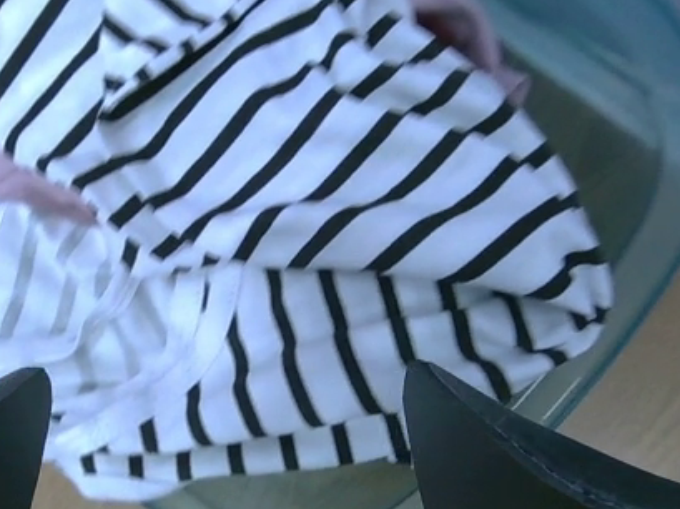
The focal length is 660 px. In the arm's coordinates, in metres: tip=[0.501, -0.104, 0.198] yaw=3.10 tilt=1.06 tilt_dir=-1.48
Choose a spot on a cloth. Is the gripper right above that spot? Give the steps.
Cloth: pixel (331, 208)
Spot straight below the gripper: (279, 391)
Offset right in the picture ≈ 0.020 m
Offset up in the picture ≈ 0.055 m
Picture right, in the arm's axes = (cos(yaw), sin(yaw)) = (cos(3.10), sin(3.10)) = (-0.999, 0.042)
Picture up, in the arm's axes = (-sin(yaw), cos(yaw)) = (-0.042, -0.999)
Move = offset right × picture right + offset up × picture up = 0.020 × (-0.999, 0.042) + 0.055 × (-0.042, -0.999) = (-0.022, -0.054) m
Goal = tip + move = (0.501, -0.104) + (-0.022, -0.054) = (0.479, -0.158) m
Length of the move = √((-0.022)² + (-0.054)²) = 0.058 m
Lined up (within 0.02 m)? 0.058 ≥ 0.02, so no
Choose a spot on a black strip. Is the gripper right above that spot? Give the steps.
Black strip: pixel (29, 44)
Spot straight below the gripper: (279, 391)
Offset right in the picture ≈ -0.083 m
Offset up in the picture ≈ 0.121 m
Picture right, in the arm's axes = (cos(yaw), sin(yaw)) = (cos(3.10), sin(3.10)) = (-0.999, 0.042)
Picture up, in the arm's axes = (-sin(yaw), cos(yaw)) = (-0.042, -0.999)
Move = offset right × picture right + offset up × picture up = -0.083 × (-0.999, 0.042) + 0.121 × (-0.042, -0.999) = (0.078, -0.124) m
Goal = tip + move = (0.501, -0.104) + (0.078, -0.124) = (0.579, -0.228) m
Length of the move = √(0.078² + (-0.124)²) = 0.146 m
Lined up (within 0.02 m)? 0.146 ≥ 0.02, so no
